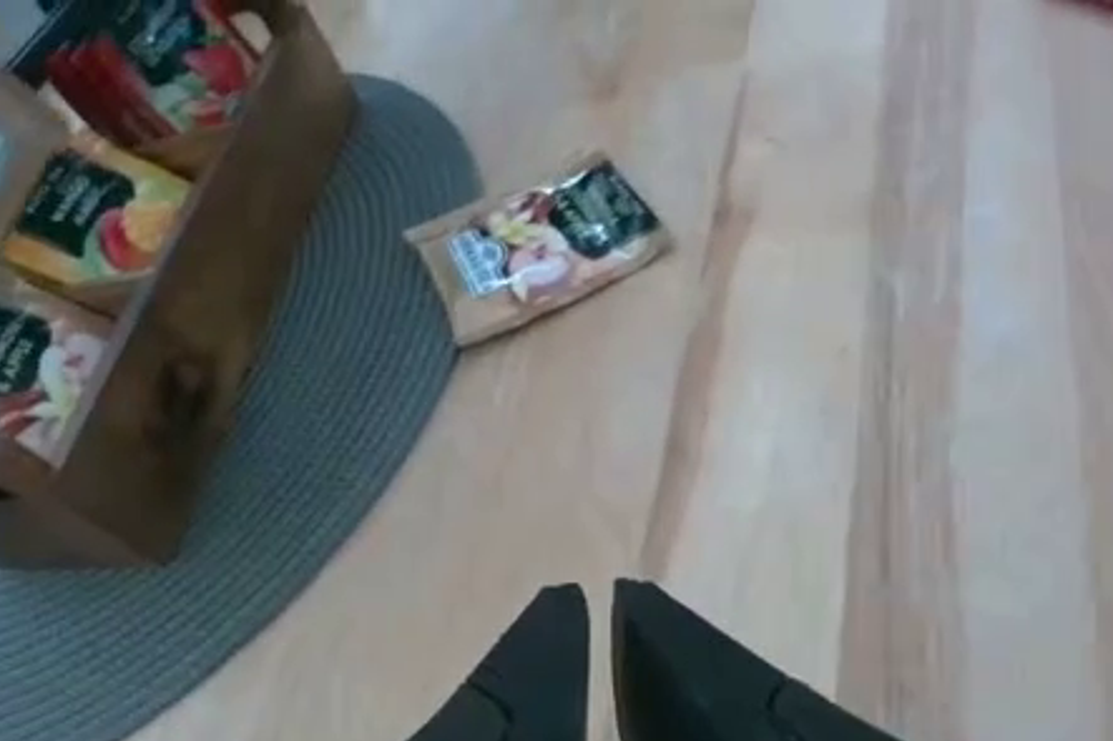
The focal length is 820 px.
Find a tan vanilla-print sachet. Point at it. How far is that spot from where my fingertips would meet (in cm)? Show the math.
Where the fingertips would meet: pixel (590, 602), depth ≈ 11.0 cm
Tan vanilla-print sachet: pixel (538, 247), depth ≈ 26.8 cm
Ahead = object depth − fingertip depth = 26.8 − 11.0 = 15.8 cm
Right of the fingertips ≈ -0.2 cm
Down from the fingertips ≈ -8.9 cm
Distance = √(ahead² + right² + down²) = √(15.8² + (-0.2)² + (-8.9)²) = 18.1 cm
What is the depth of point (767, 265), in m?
0.237
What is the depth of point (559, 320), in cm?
25.4
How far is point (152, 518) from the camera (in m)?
0.251
